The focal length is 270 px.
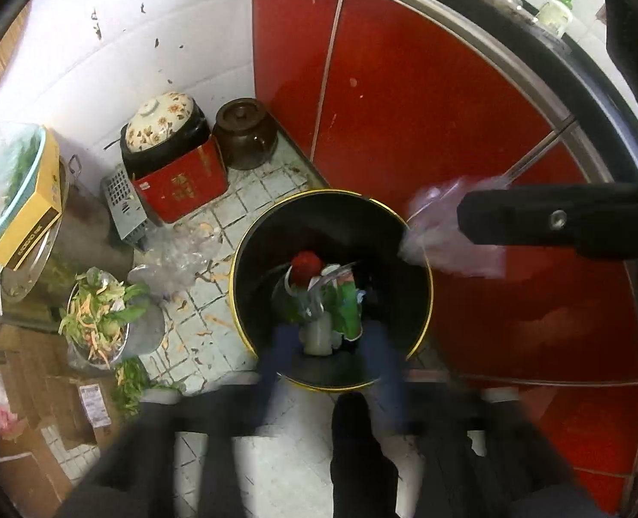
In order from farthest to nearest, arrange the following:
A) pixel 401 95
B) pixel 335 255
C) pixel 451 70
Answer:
1. pixel 335 255
2. pixel 401 95
3. pixel 451 70

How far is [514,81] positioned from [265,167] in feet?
2.715

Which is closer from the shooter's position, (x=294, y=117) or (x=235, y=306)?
(x=235, y=306)

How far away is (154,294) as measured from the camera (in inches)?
24.44

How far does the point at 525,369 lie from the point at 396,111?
1.814ft

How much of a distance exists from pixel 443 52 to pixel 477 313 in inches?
18.69

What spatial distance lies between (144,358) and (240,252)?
0.678 m

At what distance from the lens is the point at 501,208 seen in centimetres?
6.6

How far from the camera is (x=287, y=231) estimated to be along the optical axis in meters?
0.377

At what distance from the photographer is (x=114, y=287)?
468 millimetres

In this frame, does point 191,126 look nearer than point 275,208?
No

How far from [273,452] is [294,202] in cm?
72.9

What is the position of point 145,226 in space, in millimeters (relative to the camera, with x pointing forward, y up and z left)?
(658, 97, 517)

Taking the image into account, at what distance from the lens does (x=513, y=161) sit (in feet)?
0.790

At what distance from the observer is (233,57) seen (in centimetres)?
62.2

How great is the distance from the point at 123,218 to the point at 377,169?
0.719 meters

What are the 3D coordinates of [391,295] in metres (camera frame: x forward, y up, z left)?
(0.418, -0.060, -0.118)

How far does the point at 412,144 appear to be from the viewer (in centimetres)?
38.6

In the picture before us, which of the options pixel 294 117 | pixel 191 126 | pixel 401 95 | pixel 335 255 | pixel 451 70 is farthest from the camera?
pixel 294 117

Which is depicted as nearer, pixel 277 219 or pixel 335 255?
pixel 277 219

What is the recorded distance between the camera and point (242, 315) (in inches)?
10.94

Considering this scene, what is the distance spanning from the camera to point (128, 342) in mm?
471

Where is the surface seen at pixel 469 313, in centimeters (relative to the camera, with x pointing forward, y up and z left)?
(49.2, -11.7, -32.2)
